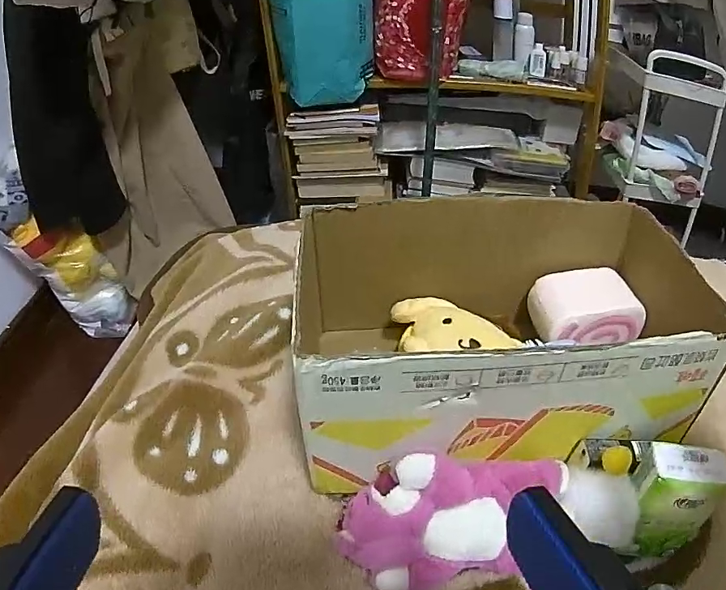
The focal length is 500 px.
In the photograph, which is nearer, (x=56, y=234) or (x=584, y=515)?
(x=584, y=515)

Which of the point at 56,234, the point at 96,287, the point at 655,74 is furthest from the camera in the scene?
the point at 96,287

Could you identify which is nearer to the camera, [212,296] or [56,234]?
[212,296]

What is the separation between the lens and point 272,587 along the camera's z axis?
0.23 m

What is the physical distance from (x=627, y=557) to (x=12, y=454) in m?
1.07

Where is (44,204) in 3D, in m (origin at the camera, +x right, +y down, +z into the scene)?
(-0.588, -0.187, 0.794)

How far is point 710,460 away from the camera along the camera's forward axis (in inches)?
8.05

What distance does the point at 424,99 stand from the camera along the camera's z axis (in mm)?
1008

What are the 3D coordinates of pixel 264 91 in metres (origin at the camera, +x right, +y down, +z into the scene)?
(-0.207, -0.457, 1.037)

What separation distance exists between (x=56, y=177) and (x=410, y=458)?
852mm

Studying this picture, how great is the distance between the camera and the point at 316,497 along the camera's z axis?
0.28 m

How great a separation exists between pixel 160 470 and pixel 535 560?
281 millimetres

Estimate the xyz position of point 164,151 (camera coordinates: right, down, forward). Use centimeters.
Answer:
(-39.3, -30.1, 93.0)

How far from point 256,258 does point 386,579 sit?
34.6cm

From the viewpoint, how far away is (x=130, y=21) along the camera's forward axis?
0.75 m

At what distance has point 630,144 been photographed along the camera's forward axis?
0.87 meters

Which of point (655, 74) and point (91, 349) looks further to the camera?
point (91, 349)

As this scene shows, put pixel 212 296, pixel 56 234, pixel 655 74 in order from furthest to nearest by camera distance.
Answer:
pixel 56 234 > pixel 655 74 > pixel 212 296

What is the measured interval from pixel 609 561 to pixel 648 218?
301 mm

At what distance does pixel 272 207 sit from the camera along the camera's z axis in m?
1.16

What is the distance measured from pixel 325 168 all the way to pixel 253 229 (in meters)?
0.54

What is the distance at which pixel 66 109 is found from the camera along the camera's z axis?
73.0 cm

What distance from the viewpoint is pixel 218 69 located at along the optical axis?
3.233ft
